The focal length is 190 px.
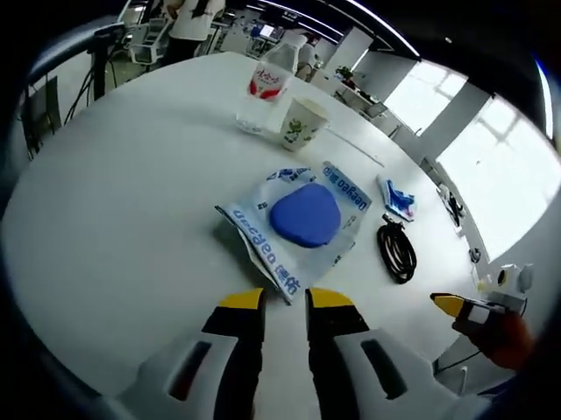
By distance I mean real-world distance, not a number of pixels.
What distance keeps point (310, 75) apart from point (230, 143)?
2943mm

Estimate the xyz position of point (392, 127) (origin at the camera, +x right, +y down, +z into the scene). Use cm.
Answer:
(212.5, -163.6, 301.7)

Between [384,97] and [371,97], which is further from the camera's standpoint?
[384,97]

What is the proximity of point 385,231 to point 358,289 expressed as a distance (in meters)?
0.13

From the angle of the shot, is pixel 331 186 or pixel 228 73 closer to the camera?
pixel 331 186

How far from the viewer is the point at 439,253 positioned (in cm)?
41.5

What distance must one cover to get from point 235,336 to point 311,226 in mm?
155

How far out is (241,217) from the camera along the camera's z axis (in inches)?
6.14

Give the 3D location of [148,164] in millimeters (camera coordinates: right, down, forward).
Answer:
(-154, -50, 160)

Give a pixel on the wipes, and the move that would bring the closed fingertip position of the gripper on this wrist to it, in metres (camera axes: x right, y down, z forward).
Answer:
[303, 217], offset (0.022, -0.041, 0.082)

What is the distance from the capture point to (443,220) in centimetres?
69.5

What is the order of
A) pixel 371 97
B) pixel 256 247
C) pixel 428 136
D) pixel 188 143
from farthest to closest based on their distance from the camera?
pixel 371 97 > pixel 428 136 > pixel 188 143 > pixel 256 247

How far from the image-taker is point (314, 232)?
201 mm

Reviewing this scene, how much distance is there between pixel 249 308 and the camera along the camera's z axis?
85mm

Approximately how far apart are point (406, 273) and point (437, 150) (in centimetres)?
302.2

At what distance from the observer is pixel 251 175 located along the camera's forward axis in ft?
0.73

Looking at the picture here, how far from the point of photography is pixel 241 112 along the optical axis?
0.25 m

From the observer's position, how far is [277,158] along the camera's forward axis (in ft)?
0.88
